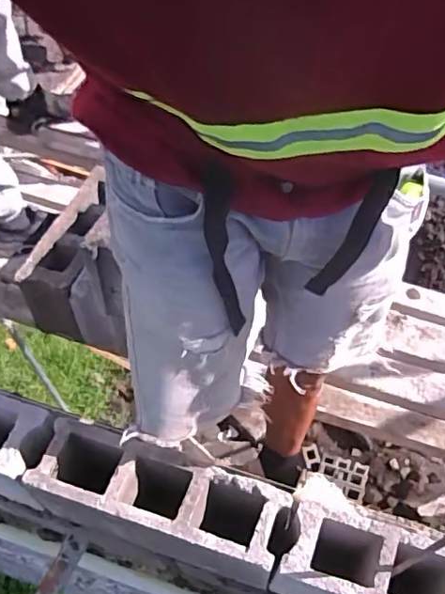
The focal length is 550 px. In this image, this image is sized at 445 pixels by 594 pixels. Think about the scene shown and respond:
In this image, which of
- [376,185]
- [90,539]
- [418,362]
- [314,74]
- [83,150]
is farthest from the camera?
[83,150]

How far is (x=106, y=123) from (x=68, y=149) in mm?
1561

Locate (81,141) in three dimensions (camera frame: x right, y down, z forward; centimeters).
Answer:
(-45.7, -47.5, 199.2)

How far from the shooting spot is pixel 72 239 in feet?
4.595

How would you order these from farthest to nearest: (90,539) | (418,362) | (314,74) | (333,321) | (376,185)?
(418,362)
(90,539)
(333,321)
(376,185)
(314,74)

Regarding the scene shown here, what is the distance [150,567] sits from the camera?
117.9 centimetres

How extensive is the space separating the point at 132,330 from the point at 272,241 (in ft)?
0.702

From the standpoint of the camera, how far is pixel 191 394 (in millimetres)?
721

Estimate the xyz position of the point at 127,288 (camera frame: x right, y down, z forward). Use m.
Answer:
(-0.109, -0.003, 0.664)

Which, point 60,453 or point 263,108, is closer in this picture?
point 263,108

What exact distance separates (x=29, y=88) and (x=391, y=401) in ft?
4.877

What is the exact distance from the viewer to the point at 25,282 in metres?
1.307

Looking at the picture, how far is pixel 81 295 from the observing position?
127.2cm

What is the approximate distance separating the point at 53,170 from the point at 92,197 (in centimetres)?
39.4

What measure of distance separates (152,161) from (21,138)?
5.416 ft

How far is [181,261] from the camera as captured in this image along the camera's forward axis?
0.571 metres

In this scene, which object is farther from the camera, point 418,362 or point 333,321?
point 418,362

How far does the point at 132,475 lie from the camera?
85.6cm

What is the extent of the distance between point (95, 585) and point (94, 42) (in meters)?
2.081

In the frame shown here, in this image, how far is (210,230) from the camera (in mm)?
522

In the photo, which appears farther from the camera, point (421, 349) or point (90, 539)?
point (421, 349)

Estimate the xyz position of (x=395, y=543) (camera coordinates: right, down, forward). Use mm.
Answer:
(262, 371, 763)

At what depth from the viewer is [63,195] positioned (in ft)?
6.259
